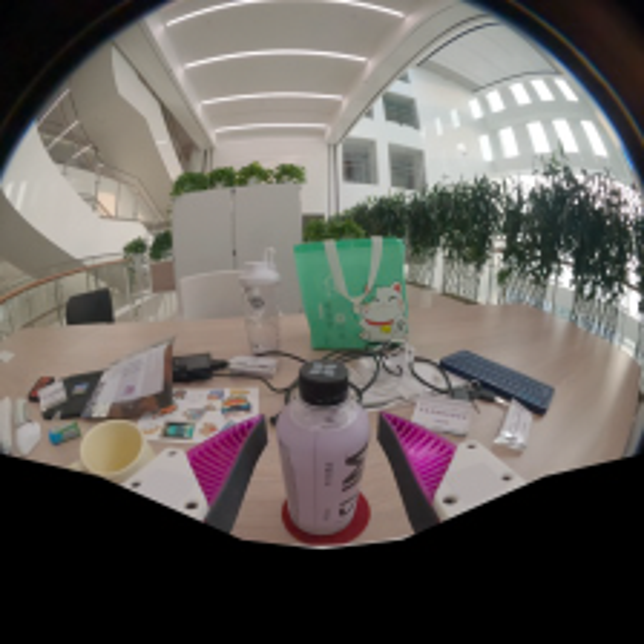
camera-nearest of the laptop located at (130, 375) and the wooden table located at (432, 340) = the laptop
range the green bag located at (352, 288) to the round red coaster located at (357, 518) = 18 inches
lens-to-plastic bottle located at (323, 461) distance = 5 inches
